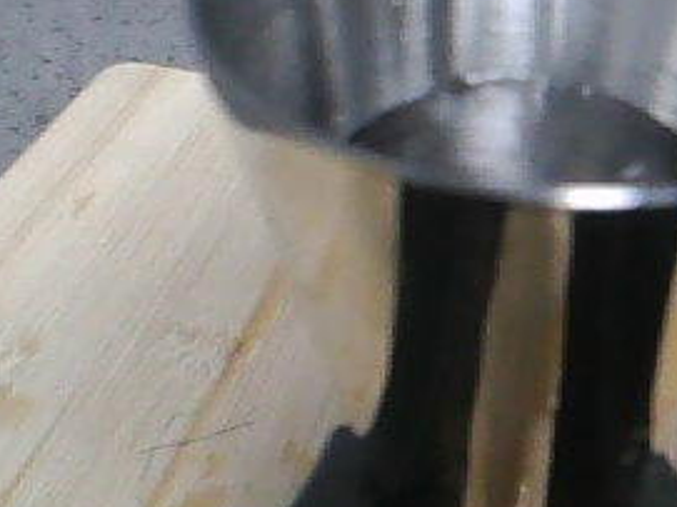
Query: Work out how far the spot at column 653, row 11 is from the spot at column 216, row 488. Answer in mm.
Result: 146mm
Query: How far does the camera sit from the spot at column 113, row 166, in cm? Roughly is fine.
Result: 30cm
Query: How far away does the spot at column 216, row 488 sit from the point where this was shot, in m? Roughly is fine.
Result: 0.22m
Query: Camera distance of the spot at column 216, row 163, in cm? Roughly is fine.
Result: 30cm
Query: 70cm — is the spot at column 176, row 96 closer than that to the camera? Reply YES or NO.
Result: YES
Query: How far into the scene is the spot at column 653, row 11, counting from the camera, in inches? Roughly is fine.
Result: 4in
